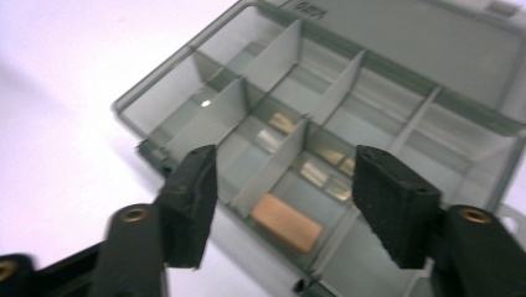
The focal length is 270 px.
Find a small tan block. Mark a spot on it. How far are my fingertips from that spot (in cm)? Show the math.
Where the fingertips would meet: pixel (283, 163), depth ~ 11.2 cm
Small tan block: pixel (285, 223), depth ~ 14.6 cm
Ahead = object depth - fingertip depth = 14.6 - 11.2 = 3.4 cm
Right of the fingertips ~ 0.4 cm
Down from the fingertips ~ 3.4 cm
Distance = sqrt(ahead**2 + right**2 + down**2) = sqrt(3.4**2 + 0.4**2 + 3.4**2) = 4.8 cm
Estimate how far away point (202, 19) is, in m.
0.252
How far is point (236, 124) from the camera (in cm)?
19.2
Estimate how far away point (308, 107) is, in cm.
20.0
